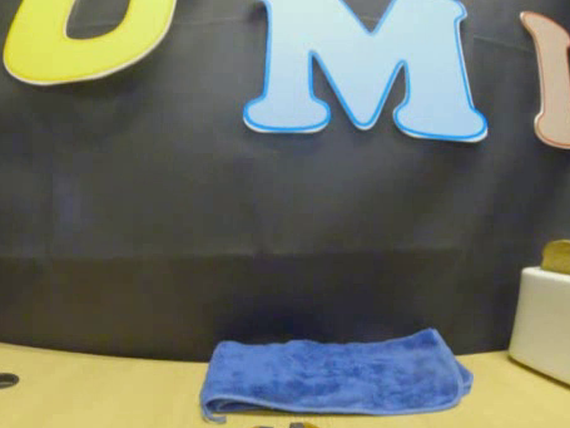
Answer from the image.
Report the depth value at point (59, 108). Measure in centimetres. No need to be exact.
54
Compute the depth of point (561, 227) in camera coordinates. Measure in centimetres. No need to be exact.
60
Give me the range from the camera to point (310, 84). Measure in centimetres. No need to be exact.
59
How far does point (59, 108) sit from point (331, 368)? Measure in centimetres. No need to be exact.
61
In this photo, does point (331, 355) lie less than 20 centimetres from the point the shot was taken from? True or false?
False
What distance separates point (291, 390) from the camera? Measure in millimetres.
437
